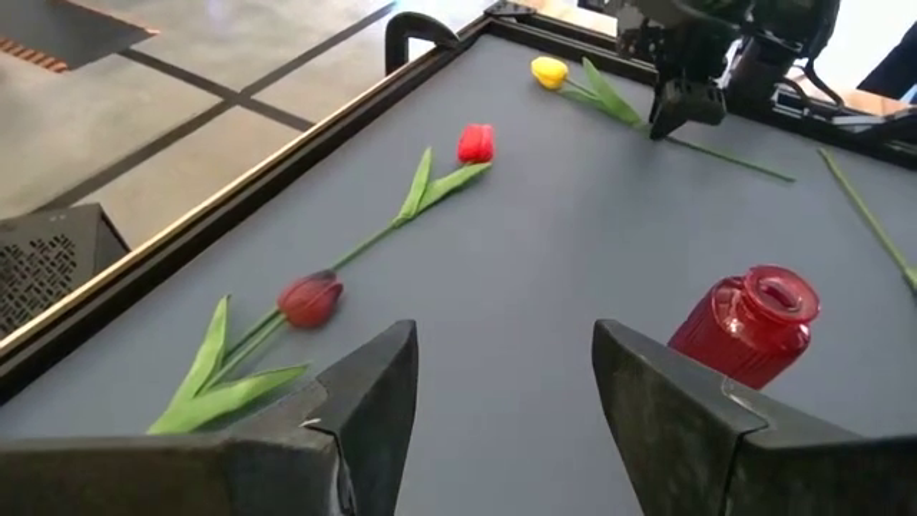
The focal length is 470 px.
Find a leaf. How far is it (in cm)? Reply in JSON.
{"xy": [619, 108], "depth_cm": 55.6}
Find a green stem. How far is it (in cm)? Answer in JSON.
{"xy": [851, 192], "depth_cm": 49.7}
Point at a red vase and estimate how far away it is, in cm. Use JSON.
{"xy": [742, 334], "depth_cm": 23.0}
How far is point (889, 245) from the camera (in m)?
0.446
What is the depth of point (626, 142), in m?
0.529
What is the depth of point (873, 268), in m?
0.427
